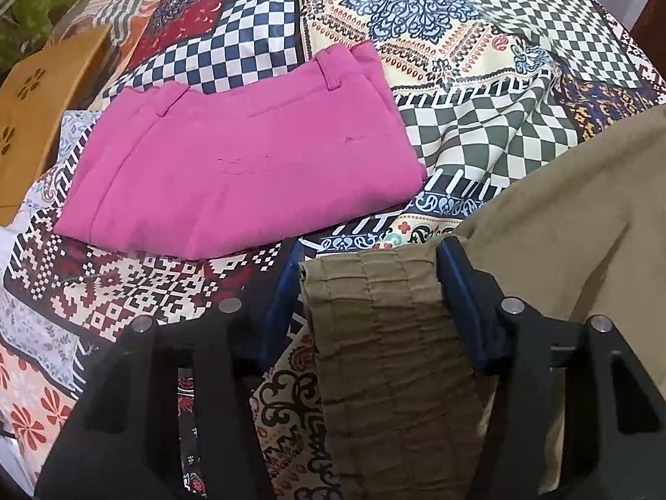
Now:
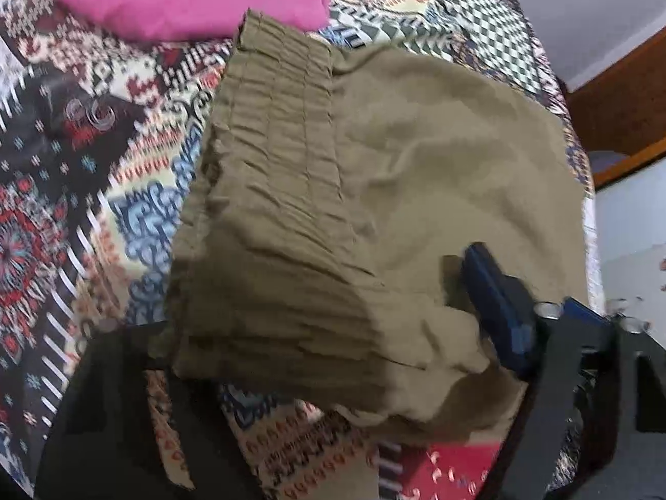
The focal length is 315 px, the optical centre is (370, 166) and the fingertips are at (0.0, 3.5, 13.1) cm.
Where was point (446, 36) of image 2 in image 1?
[549, 86]
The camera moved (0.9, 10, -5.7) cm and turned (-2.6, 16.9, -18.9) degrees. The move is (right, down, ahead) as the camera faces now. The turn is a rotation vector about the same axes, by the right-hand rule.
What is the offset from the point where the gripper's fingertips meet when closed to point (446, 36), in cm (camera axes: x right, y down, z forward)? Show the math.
In image 1: (549, 86)
Lens distortion: too large to triangulate
Depth ≈ 30.6 cm
Right of the camera ≈ 8.0 cm
Down from the camera ≈ -13.6 cm
From the fingertips = (right, down, depth) - fingertips = (8.0, -13.6, 30.6) - (0.0, 3.5, 13.1) = (8.0, -17.1, 17.5) cm
Is that point where the fingertips would close? no
